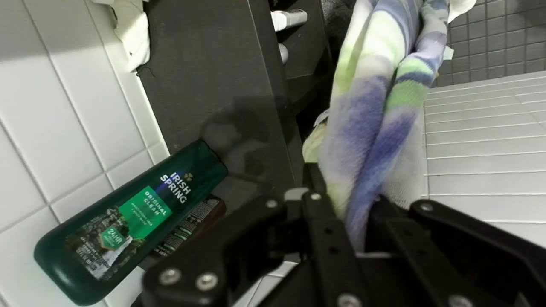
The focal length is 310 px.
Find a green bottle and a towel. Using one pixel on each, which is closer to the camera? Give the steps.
Green bottle: pixel (90, 252), depth: about 31.8 cm
Towel: pixel (391, 54), depth: about 13.5 cm
Depths: 13.5 < 31.8
Answer: towel
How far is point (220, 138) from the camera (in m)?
0.44
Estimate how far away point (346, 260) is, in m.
0.08
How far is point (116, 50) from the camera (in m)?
0.42
